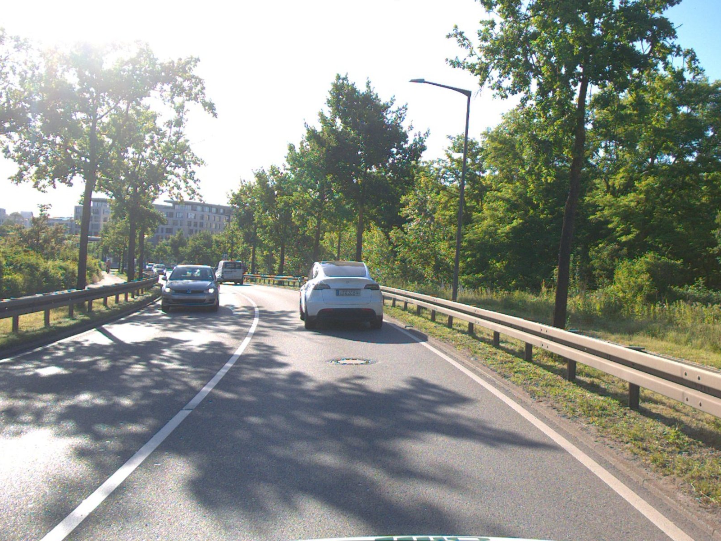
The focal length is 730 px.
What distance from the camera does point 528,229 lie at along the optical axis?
4122 centimetres

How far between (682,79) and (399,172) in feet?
81.0

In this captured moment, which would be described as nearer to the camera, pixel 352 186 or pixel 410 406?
pixel 410 406

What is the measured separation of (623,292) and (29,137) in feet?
67.9

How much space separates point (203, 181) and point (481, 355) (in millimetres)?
25354

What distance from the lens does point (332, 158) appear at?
33.6 meters

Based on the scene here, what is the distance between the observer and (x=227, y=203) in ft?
232

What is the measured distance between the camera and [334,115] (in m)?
33.9

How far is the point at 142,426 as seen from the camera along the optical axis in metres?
7.12

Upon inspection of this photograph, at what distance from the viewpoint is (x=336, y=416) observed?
746cm

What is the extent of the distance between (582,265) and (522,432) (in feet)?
101

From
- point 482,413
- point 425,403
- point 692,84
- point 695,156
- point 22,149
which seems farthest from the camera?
point 695,156

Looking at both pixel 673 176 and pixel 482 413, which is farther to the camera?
pixel 673 176

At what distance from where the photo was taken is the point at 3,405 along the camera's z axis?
8.14m

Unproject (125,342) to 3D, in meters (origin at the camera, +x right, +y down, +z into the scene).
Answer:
(-4.64, 1.36, 14.68)

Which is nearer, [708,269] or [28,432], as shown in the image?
[28,432]

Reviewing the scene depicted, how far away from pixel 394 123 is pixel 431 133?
1937mm

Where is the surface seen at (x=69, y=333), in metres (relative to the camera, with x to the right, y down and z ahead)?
(-6.17, 1.28, 15.76)

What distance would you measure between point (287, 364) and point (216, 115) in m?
11.9

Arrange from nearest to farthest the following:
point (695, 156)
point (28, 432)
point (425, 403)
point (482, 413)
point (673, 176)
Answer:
point (28, 432) < point (482, 413) < point (425, 403) < point (695, 156) < point (673, 176)

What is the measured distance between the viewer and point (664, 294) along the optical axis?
25.9 metres

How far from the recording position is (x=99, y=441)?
651cm

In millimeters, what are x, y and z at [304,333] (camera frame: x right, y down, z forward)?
(-1277, 1377, 16657)
